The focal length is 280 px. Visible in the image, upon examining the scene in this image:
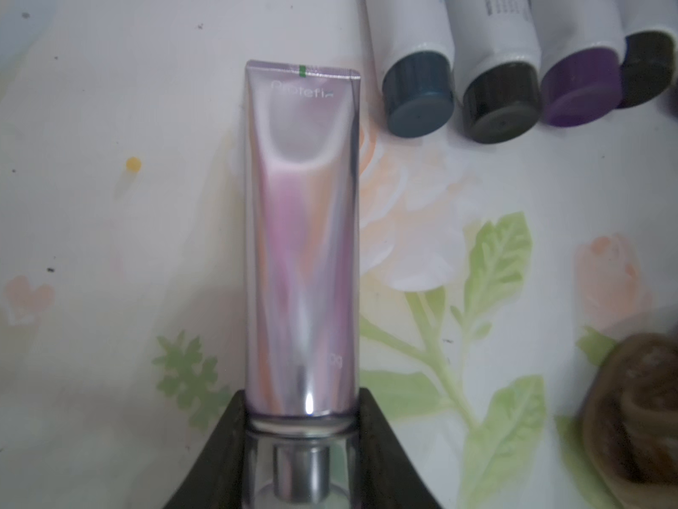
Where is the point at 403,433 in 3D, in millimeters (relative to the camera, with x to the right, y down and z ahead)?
(24, 65, 116)

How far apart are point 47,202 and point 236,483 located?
11.5cm

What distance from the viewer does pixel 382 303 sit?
0.12 metres

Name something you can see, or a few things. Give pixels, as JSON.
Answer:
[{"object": "tube", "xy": [302, 247]}]

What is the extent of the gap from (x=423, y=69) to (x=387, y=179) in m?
0.04

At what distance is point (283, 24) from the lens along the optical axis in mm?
129

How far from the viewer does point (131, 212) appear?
102 millimetres

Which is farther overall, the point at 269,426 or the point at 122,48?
the point at 122,48

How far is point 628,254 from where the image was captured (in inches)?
6.07

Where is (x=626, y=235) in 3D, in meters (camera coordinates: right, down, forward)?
(0.138, -0.009, 0.155)

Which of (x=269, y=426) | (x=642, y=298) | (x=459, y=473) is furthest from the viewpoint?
(x=642, y=298)

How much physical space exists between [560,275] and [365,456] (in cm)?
12.1

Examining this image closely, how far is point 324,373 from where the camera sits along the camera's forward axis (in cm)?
8.1

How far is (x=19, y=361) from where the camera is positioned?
3.45 inches

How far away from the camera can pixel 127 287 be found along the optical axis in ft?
0.32

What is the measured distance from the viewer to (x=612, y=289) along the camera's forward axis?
5.87 inches

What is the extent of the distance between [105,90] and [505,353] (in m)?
0.20

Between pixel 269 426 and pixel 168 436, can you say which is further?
pixel 168 436
